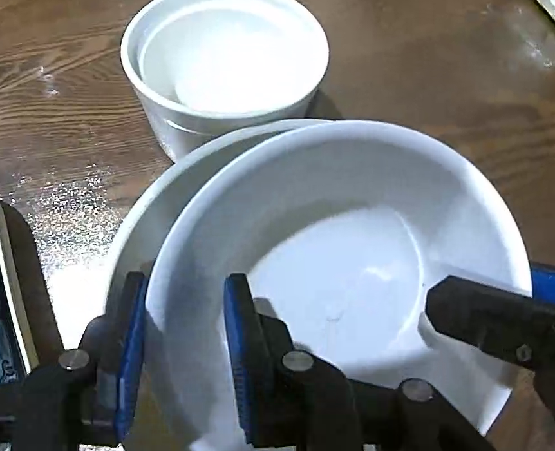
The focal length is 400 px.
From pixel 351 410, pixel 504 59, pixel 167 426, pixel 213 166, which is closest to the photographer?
pixel 351 410

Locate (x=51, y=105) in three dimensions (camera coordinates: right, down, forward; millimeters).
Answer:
(-130, -69, 194)

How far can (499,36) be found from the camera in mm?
277

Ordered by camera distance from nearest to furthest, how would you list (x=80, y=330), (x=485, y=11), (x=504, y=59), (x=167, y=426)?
(x=167, y=426) → (x=80, y=330) → (x=504, y=59) → (x=485, y=11)

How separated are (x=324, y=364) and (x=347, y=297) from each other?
6.4 centimetres

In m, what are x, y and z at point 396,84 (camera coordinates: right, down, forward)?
(0.079, -0.086, 0.232)

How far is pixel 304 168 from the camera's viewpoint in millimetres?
120

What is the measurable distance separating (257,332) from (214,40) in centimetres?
13.9

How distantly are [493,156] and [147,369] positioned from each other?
0.228 m

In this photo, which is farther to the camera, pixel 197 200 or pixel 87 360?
pixel 197 200

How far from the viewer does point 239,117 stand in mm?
132

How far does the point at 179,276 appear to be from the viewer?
0.109 meters

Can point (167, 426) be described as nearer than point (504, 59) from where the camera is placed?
Yes

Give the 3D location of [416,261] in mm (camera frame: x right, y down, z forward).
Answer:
(51, 14, 138)

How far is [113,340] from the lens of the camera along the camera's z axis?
0.084m

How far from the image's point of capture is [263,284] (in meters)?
0.142

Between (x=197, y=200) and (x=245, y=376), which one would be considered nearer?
(x=245, y=376)

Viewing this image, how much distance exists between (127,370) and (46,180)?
5.68 inches

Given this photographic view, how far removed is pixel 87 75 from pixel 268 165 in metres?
0.162

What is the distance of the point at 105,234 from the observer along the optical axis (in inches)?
6.81

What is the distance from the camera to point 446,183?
11.3 centimetres

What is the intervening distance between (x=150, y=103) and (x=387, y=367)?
0.436 ft

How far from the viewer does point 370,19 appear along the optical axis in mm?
255
